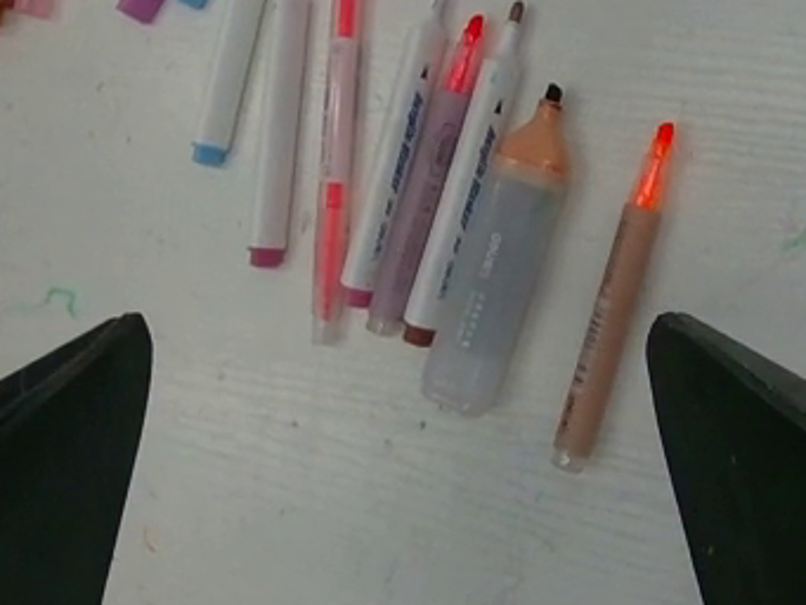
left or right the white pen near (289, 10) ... left
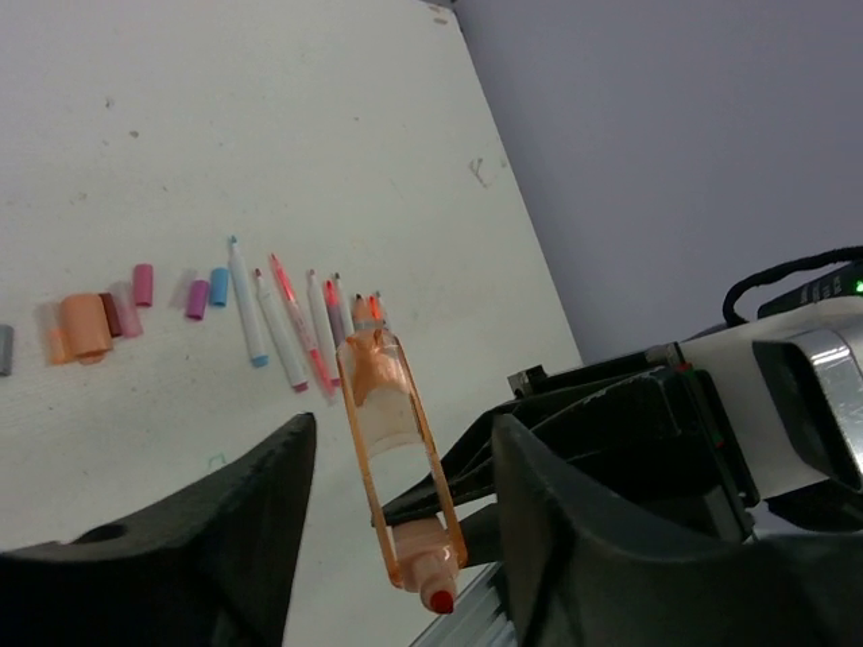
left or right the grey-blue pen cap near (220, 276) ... left
